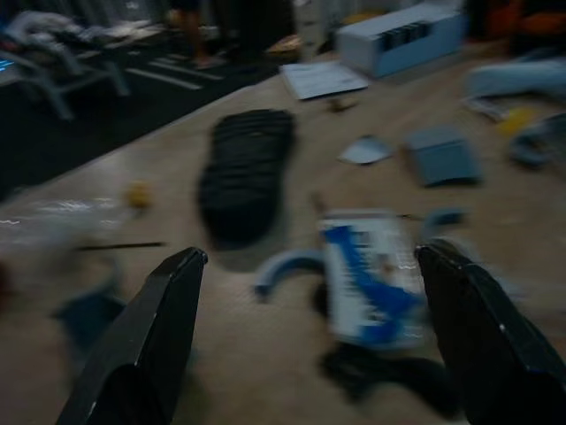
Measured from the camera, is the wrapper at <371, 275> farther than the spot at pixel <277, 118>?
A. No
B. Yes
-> A. No
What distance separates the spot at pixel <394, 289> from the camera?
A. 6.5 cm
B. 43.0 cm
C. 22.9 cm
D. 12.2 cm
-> C. 22.9 cm
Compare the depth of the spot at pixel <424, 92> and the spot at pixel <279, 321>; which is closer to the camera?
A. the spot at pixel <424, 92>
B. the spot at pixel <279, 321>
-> B. the spot at pixel <279, 321>
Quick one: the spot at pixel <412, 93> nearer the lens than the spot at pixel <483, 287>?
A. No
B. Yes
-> A. No
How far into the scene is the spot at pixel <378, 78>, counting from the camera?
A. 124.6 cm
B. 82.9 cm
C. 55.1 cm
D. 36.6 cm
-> C. 55.1 cm
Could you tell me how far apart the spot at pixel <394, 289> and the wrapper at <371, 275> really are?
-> 1.8 cm.
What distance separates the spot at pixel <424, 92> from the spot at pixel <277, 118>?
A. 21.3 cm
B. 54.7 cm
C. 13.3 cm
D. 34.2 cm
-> A. 21.3 cm
